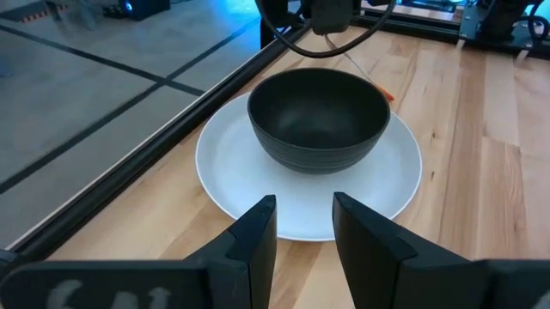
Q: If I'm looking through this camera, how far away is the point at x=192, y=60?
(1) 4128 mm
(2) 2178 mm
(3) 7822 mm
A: 2
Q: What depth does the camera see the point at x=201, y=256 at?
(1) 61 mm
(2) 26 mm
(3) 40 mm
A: 1
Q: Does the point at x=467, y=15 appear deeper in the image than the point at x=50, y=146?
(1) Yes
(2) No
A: 2
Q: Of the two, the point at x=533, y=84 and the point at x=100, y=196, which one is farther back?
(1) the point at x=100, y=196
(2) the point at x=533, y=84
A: 2
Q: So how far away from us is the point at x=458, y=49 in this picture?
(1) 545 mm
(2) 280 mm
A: 1
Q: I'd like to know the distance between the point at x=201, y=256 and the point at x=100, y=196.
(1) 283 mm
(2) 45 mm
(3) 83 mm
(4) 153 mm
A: 1
